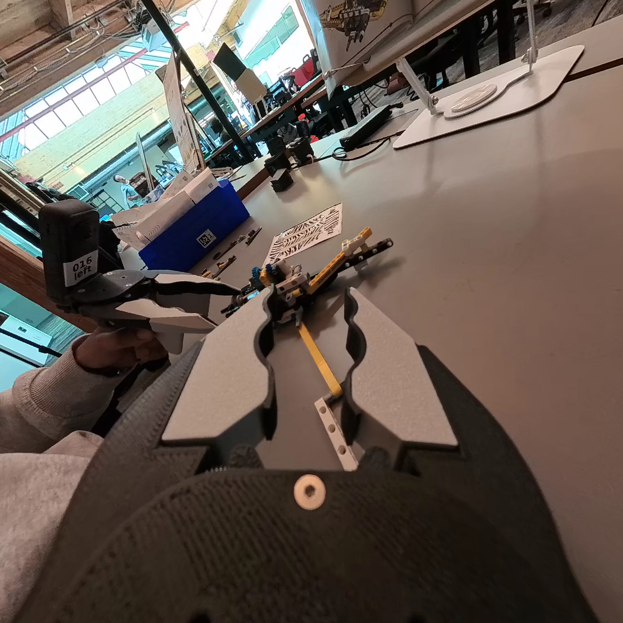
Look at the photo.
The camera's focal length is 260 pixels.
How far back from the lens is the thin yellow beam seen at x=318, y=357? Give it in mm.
230

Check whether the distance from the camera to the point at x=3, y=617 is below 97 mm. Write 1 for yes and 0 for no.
0

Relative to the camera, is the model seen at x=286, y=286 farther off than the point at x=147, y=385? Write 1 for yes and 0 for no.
0

